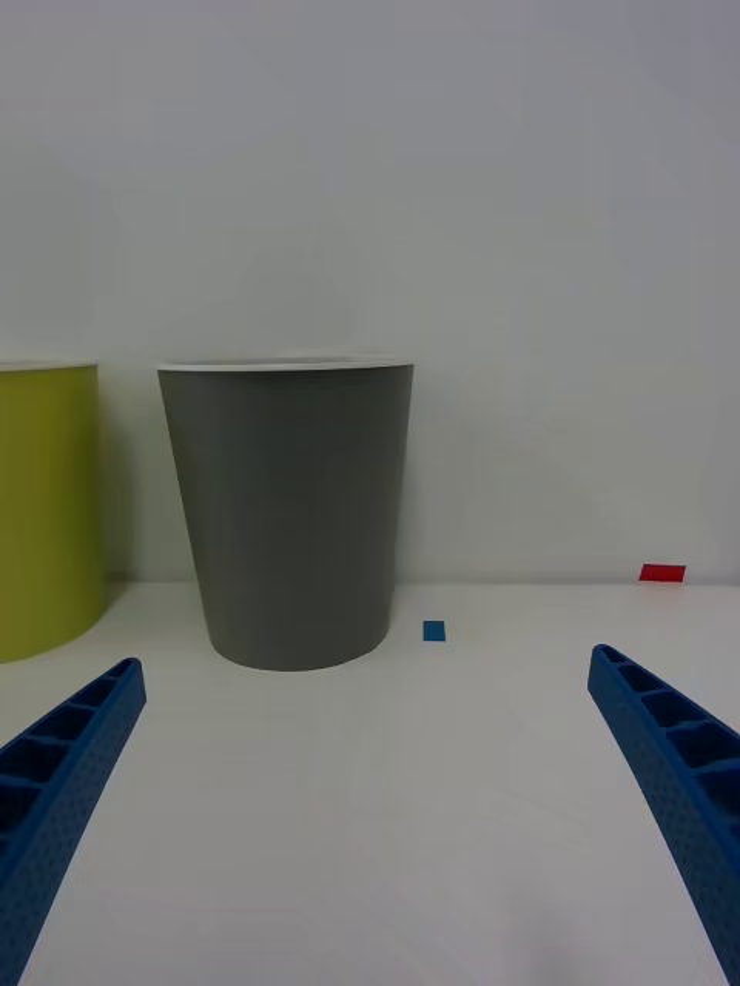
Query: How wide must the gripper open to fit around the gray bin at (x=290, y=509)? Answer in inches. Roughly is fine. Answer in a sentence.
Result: Side to side, the width of the gray bin at (x=290, y=509) is about 6 in.
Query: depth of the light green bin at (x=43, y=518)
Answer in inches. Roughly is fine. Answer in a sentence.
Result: In this image, the depth of the light green bin at (x=43, y=518) is roughly 18 in.
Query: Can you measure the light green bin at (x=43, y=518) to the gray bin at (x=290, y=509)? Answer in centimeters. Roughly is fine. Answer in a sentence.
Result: The 3D distance between the light green bin at (x=43, y=518) and the gray bin at (x=290, y=509) comes to 20 cm.
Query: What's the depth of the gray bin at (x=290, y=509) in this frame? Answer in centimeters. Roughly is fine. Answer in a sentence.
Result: From where the picture was taken, the gray bin at (x=290, y=509) is about 41 cm away.
